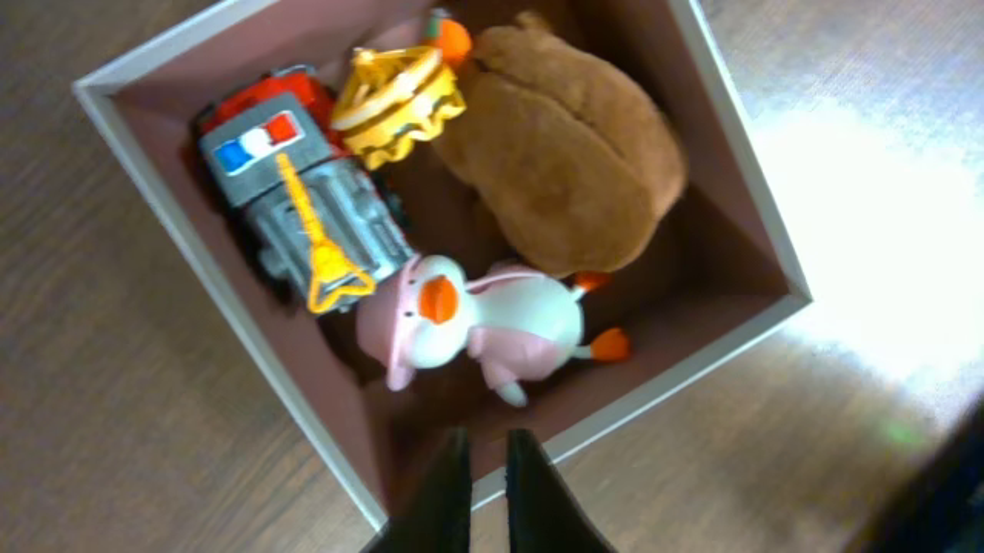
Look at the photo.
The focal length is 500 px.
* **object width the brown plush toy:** 9.2 centimeters
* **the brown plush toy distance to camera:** 17.5 centimeters
